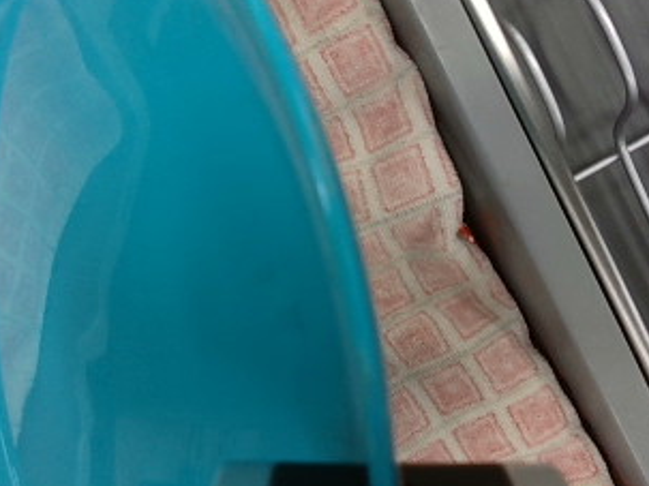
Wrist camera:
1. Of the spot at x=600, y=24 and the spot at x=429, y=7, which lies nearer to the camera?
the spot at x=429, y=7
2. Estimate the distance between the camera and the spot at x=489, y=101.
~20.2 cm
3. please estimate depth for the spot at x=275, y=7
~21.2 cm
